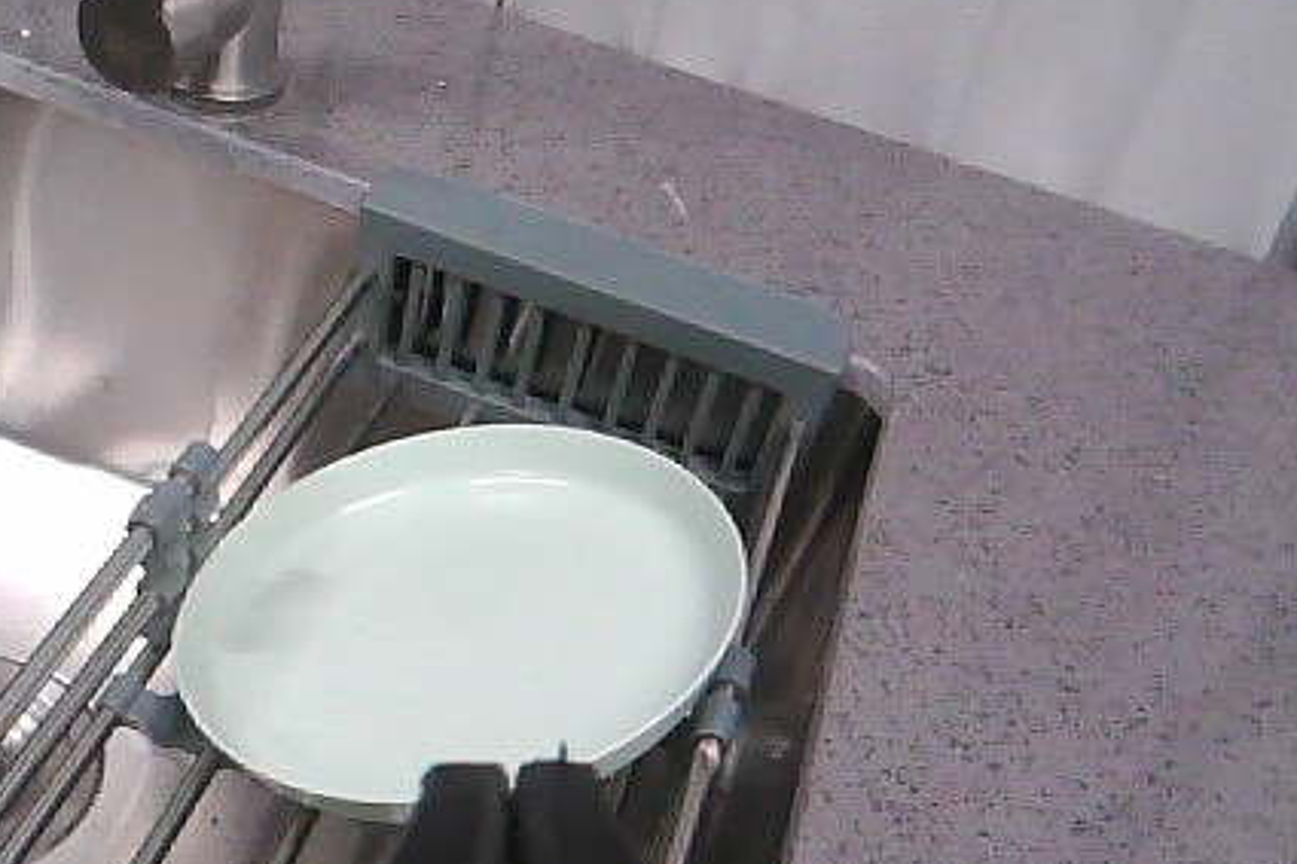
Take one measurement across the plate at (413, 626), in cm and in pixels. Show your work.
True span ≈ 17.8 cm
Edge pixels: (177, 681), (742, 550)
Span in pixels = √((742 − 177)² + (681 − 550)²) = 580 px
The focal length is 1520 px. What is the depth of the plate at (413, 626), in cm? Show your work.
Distance from the camera = focal length × true span / span in pixels = 1520 × 17.8 / 580 = 46.6 cm
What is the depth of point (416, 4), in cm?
70.2
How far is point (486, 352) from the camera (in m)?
0.598
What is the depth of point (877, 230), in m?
0.631
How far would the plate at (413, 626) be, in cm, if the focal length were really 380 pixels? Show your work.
Distance from the camera = focal length × true span / span in pixels = 380 × 17.8 / 580 = 11.7 cm
